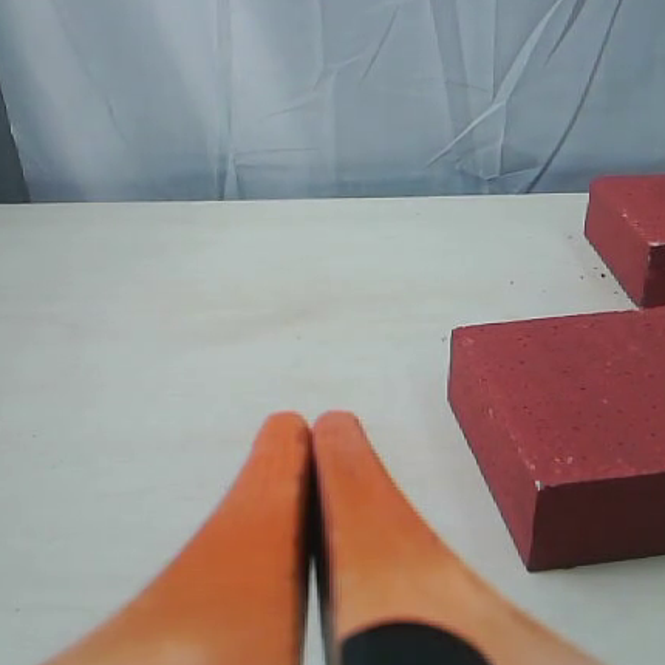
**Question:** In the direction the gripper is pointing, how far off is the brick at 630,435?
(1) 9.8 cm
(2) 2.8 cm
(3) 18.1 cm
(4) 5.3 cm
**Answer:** 3

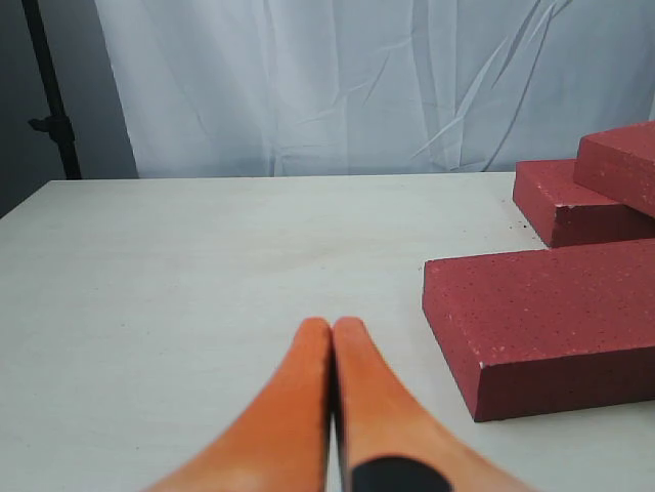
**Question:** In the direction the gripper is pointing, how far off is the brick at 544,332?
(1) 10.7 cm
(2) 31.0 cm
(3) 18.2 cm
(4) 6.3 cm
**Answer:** 3

